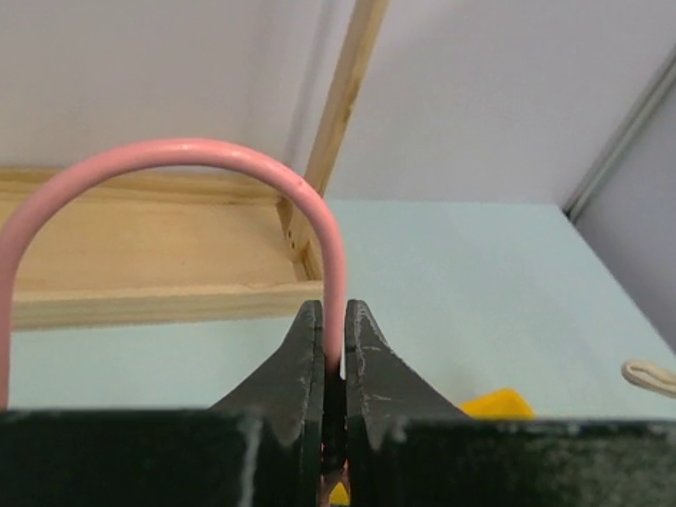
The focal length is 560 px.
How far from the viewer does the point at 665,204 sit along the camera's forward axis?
3.264 feet

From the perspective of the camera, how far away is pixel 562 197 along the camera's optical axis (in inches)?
45.42

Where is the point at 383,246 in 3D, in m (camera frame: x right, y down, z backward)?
(0.075, -0.012, -0.911)

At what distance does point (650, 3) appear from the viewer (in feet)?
2.824

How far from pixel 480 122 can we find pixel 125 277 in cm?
61.2

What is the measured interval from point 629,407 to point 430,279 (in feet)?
1.120

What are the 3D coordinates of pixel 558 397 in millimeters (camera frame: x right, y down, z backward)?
(310, 203, -781)

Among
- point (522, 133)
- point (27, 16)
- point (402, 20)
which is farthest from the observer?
point (522, 133)

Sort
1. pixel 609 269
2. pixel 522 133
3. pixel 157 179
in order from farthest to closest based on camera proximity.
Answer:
1. pixel 609 269
2. pixel 522 133
3. pixel 157 179

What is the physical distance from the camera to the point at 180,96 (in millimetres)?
741

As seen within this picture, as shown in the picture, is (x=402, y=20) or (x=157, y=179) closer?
(x=402, y=20)

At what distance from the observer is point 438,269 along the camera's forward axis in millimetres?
906

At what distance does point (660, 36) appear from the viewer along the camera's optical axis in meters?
0.915

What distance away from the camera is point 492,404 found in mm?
665

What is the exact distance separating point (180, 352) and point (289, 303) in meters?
0.150

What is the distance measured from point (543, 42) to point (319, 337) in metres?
0.878

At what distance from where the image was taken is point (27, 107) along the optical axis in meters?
0.695

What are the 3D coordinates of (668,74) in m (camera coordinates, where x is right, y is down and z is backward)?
(0.581, -0.314, -0.965)

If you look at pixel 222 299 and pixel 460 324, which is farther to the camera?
pixel 460 324

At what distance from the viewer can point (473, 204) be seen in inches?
42.23

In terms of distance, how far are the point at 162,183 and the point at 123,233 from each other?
9.6cm

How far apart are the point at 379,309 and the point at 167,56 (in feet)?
1.446

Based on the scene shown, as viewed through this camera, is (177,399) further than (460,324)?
No
